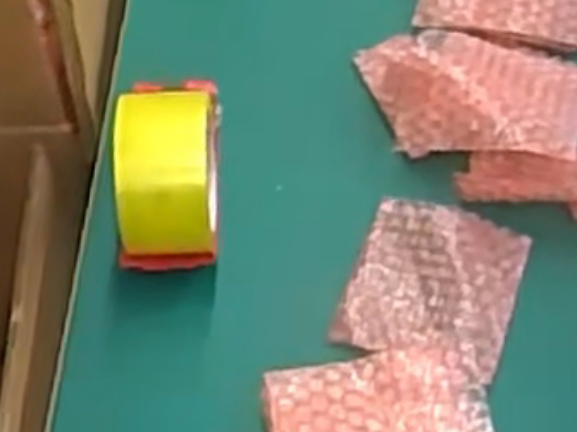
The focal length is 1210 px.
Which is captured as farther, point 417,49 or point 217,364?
point 417,49

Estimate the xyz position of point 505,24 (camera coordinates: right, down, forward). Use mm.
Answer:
(156, -138, 871)

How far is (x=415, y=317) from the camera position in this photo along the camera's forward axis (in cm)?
74.1

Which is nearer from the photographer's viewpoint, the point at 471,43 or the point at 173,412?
the point at 173,412

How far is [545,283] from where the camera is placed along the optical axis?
76.2 centimetres

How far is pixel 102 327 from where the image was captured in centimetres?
78.0

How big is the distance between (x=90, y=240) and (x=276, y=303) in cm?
12.9

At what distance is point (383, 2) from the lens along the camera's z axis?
0.940 m

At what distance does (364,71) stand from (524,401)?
0.275 m

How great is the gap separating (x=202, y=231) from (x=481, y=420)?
20.5 centimetres

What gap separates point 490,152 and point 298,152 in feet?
0.509

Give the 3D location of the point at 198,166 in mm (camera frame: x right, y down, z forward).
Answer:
(-55, -30, 735)

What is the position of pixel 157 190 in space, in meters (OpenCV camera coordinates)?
(-0.080, -0.016, 0.734)

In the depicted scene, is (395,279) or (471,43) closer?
(395,279)

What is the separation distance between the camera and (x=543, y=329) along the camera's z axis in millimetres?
744

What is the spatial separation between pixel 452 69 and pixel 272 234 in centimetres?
16.5

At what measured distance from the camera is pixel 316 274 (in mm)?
779

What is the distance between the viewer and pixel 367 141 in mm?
853

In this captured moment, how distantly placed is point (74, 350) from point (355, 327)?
0.184m

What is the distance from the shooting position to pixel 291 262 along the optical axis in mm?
792

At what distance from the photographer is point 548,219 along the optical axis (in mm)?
786
